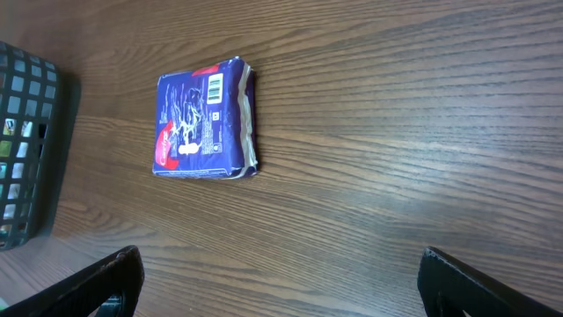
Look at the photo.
Which vertical direction in the frame gets the purple packet over to the barcode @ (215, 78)? Answer in JSON.
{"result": "up"}
After the gripper moves 100 mm in its pointing direction, are the fingertips beyond the point level with the purple packet? Answer in JSON.
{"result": false}
To line up with the purple packet, should the gripper head left or head right? Answer in JSON.
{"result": "left"}
Would the barcode require a move to the left to line up with the stationary gripper? Answer in JSON.
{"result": false}
